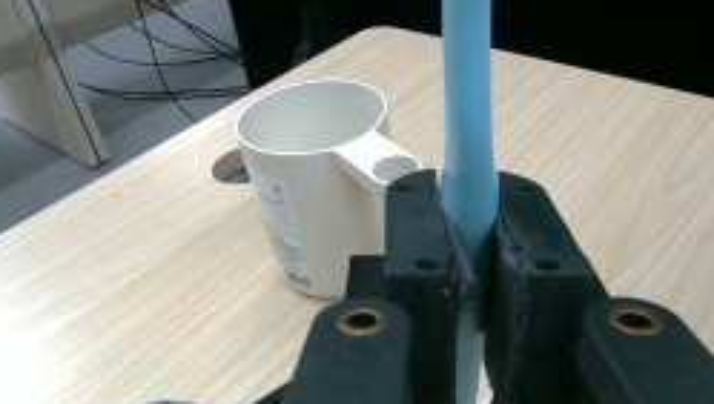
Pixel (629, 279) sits thirty-two centimetres from the camera.
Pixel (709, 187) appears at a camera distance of thirty-seven centimetres.
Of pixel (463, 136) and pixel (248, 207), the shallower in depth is pixel (463, 136).
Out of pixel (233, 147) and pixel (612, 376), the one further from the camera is pixel (233, 147).
